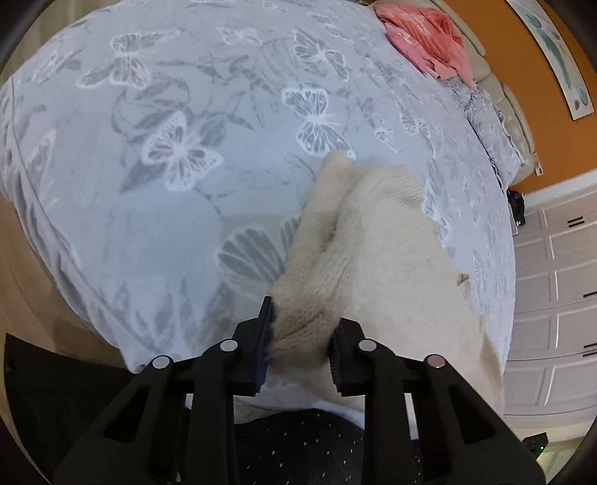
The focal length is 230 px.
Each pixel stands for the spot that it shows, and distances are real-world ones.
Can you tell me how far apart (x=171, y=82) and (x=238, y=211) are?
0.158m

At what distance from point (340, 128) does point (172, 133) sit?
0.195 m

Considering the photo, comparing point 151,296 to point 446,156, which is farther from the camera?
point 446,156

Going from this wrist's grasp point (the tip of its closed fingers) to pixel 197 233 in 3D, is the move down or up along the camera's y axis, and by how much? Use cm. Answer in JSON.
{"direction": "up", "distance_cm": 4.1}

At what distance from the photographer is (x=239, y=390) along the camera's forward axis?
2.54 inches

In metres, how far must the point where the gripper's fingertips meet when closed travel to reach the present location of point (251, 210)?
0.087

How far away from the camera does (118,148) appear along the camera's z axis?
13.3cm

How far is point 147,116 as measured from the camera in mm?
147

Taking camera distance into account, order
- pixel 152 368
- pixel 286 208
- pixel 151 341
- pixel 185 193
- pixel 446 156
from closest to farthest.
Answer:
pixel 152 368 < pixel 151 341 < pixel 185 193 < pixel 286 208 < pixel 446 156

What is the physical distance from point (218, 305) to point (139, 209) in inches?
3.67

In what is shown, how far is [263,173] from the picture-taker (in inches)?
7.62

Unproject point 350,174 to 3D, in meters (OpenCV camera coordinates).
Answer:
(0.054, -0.070, 0.223)

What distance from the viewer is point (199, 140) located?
0.169 meters

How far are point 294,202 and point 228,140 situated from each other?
0.081m

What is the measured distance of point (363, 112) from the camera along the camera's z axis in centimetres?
29.4

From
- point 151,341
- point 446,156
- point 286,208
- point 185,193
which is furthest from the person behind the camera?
point 446,156

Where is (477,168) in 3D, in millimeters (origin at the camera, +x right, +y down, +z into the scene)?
(731, -298, 680)

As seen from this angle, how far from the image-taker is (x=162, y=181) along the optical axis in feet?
0.490

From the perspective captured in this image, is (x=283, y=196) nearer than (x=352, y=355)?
No

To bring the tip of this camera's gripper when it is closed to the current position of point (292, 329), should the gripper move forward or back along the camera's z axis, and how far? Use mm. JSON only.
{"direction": "back", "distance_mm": 31}

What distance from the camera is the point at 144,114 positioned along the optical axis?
0.146 meters

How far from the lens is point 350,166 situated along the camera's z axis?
22.9 centimetres

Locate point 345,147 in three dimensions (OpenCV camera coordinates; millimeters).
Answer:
(57, -113, 253)

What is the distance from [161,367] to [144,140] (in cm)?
17.2

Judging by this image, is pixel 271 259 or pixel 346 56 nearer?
pixel 271 259

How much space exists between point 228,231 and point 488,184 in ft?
3.761

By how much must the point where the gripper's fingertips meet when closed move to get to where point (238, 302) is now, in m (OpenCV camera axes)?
(-0.043, 0.010, 0.033)
